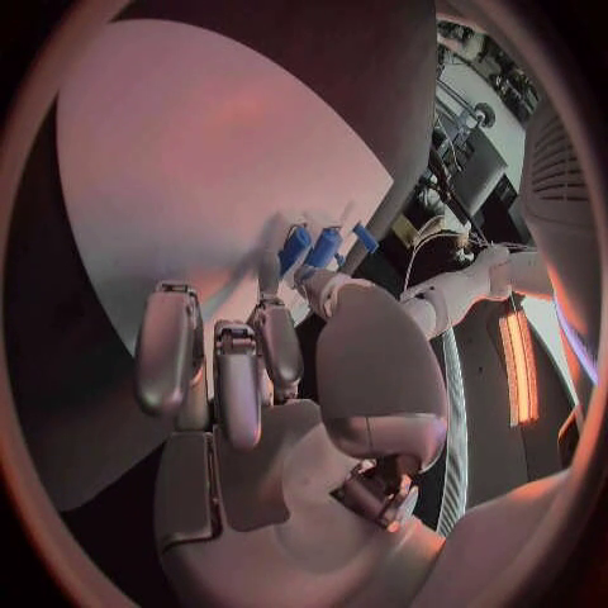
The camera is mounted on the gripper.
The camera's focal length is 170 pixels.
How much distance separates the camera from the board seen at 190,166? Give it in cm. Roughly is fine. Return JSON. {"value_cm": 5}
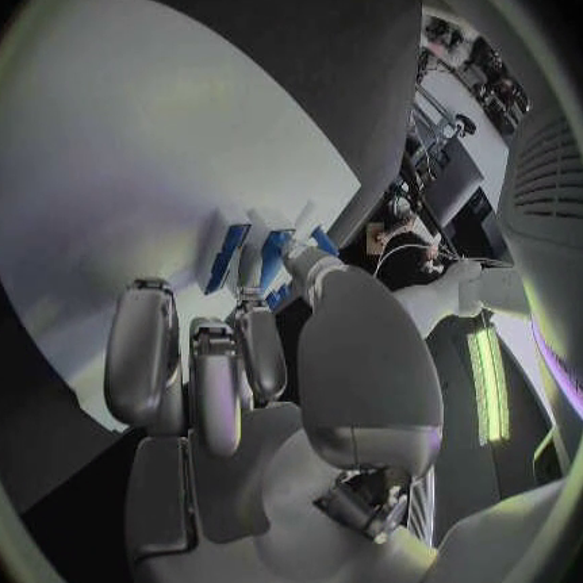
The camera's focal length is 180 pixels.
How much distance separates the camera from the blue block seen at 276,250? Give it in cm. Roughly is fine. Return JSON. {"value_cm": 13}
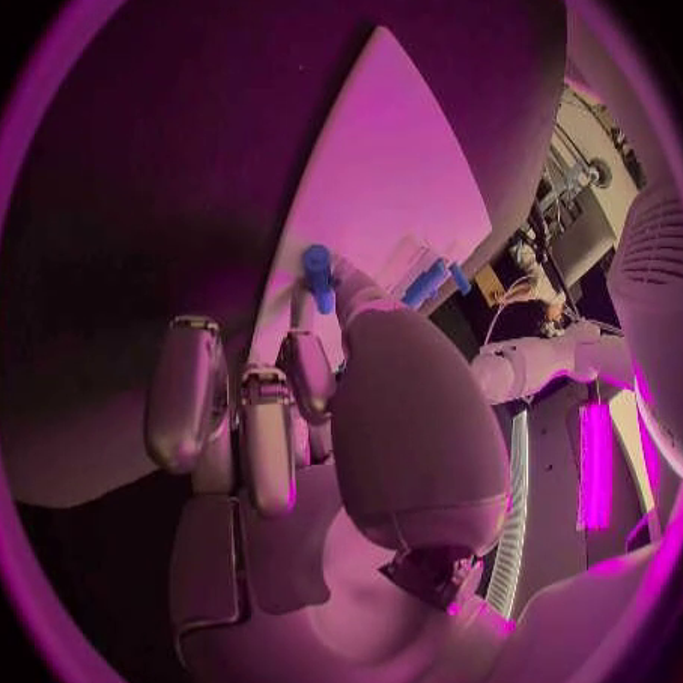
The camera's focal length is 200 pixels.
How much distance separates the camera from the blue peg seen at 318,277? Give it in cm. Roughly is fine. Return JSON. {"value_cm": 11}
